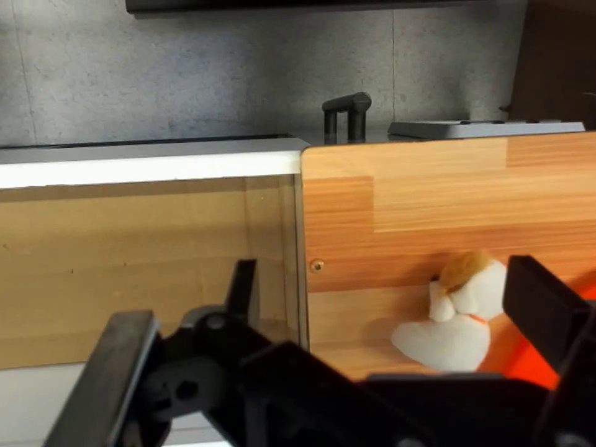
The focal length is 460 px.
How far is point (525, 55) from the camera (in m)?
0.718
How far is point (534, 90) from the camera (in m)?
0.673
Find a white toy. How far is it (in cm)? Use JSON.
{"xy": [443, 342], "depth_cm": 23.7}
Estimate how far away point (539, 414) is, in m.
0.077
